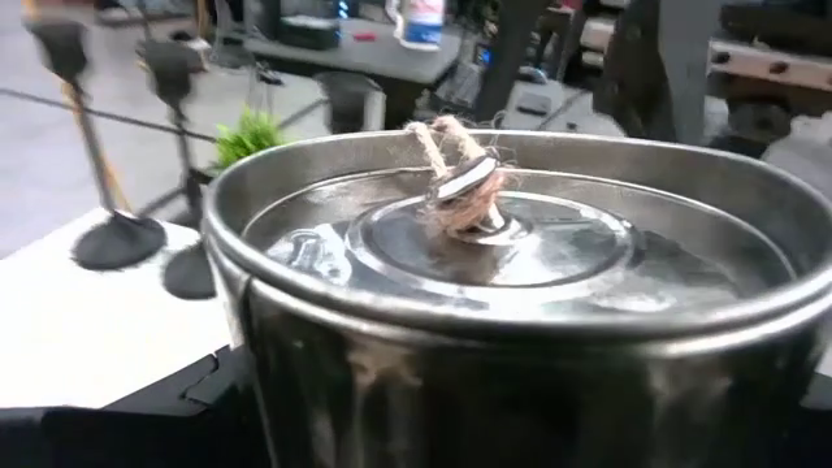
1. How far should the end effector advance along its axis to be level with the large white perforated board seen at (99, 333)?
Looking down the gripper's axis, the fingertips are behind the large white perforated board seen at (99, 333) by 13.8 centimetres.
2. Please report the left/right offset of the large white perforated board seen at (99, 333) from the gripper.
The sideways correction needed to align the end effector with the large white perforated board seen at (99, 333) is 22.0 centimetres to the left.
